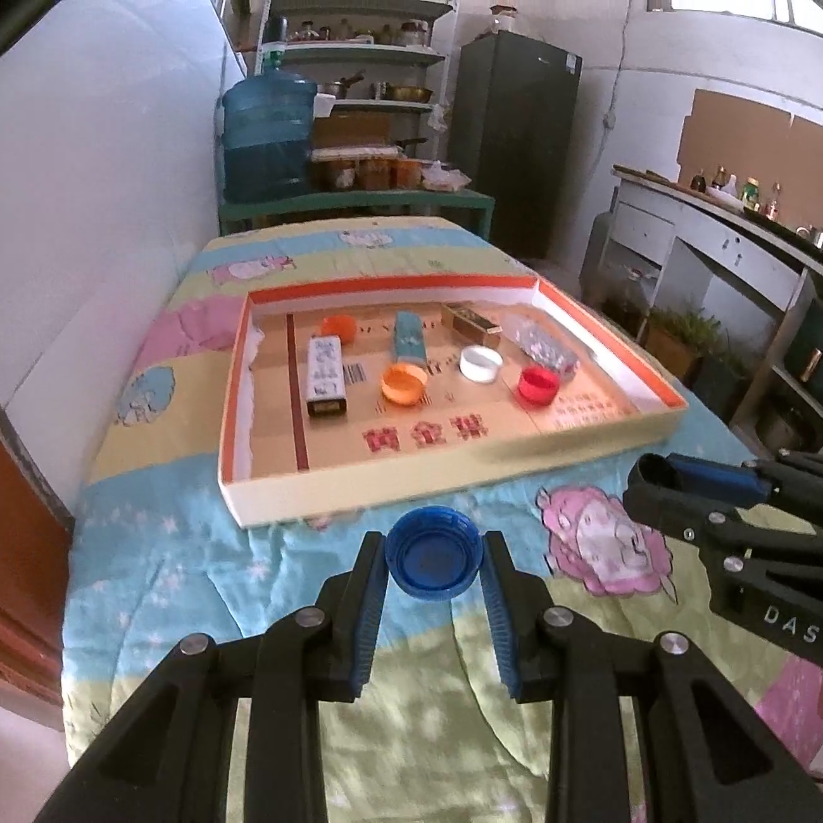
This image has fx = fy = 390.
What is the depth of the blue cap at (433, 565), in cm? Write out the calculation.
Real size ≈ 3.0 cm
Edge pixels: (433, 506), (433, 601)
Apparent size = 601 - 506 = 95 px
Depth = focal length × real size / apparent size = 390 × 3.0 / 95 = 12.3 cm
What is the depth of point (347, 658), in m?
0.069
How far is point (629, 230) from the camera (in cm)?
121.1
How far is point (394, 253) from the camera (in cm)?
49.8
